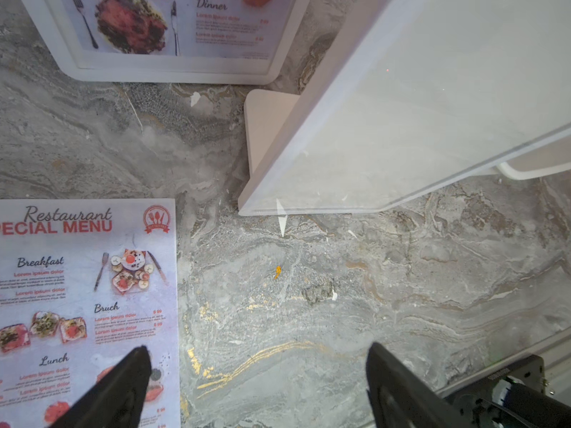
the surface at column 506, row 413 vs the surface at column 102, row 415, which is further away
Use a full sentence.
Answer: Of the surface at column 506, row 413 and the surface at column 102, row 415, the camera is farther from the surface at column 506, row 413.
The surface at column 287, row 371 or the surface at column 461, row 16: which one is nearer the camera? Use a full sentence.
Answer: Of the surface at column 287, row 371 and the surface at column 461, row 16, the one in front from the camera's view is the surface at column 461, row 16.
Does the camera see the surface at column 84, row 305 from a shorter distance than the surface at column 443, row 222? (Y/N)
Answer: Y.
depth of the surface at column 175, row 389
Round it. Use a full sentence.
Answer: From the lens, the surface at column 175, row 389 is about 19 cm away.
